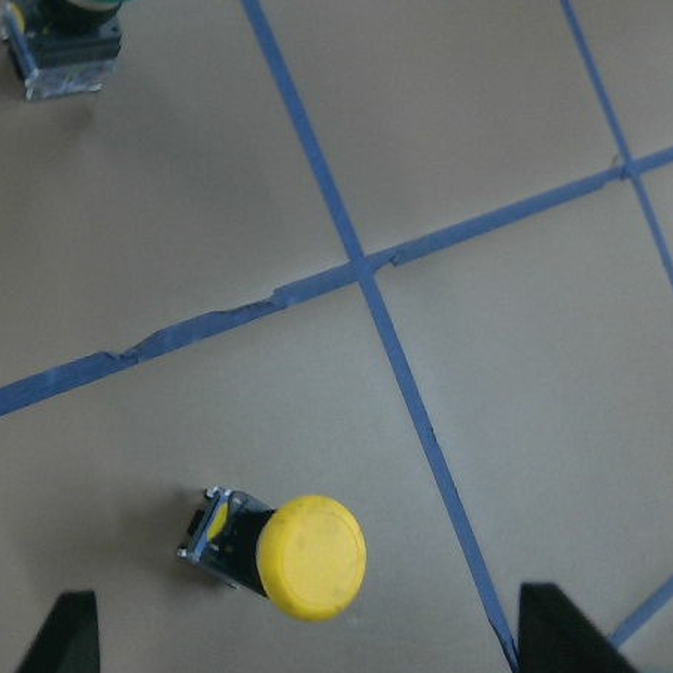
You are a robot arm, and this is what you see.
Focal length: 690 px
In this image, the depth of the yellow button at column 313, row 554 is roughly 20cm.
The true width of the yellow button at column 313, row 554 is 3cm.
